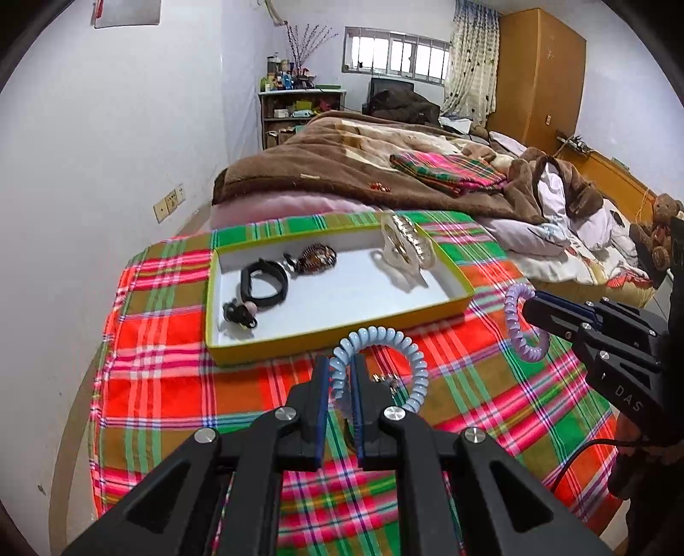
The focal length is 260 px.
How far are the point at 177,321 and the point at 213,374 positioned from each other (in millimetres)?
87

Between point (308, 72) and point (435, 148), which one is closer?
point (435, 148)

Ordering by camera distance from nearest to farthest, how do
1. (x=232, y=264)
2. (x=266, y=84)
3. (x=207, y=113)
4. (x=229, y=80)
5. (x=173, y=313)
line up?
(x=173, y=313), (x=232, y=264), (x=207, y=113), (x=229, y=80), (x=266, y=84)

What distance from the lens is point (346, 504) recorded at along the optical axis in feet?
0.483

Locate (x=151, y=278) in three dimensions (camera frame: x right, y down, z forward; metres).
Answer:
(-0.259, -0.022, 0.299)

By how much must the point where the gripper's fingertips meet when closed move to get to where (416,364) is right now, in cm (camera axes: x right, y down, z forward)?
(4.2, 0.3, 0.2)

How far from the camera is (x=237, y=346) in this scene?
0.206 metres

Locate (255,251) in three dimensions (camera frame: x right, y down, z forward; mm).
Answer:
(-104, -54, 318)

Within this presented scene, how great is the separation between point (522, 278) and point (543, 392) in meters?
0.196

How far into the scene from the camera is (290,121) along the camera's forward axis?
6.455 feet

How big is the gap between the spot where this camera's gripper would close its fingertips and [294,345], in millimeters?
105

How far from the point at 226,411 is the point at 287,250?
0.687ft

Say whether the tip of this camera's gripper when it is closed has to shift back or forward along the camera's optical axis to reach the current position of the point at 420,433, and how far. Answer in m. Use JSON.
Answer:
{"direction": "back", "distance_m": 0.062}

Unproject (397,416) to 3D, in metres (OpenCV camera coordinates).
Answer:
(0.019, 0.039, 0.077)

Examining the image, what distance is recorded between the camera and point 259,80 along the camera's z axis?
1636 mm

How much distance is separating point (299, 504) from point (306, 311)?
0.615 feet

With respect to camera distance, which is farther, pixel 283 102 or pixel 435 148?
pixel 283 102

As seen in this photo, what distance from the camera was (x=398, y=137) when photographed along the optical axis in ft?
3.321

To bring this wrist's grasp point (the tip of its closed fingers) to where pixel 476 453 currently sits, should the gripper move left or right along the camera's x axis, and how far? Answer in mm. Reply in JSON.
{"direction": "right", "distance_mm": 39}

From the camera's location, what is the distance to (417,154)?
0.803 m

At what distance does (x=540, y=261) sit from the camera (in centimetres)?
57.1

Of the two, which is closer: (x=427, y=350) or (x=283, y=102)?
(x=427, y=350)

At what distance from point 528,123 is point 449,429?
7.674 feet

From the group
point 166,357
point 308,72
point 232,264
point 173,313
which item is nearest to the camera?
point 166,357

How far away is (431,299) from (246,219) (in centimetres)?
40.0

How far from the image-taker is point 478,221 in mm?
569

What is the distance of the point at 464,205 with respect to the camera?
1.874ft
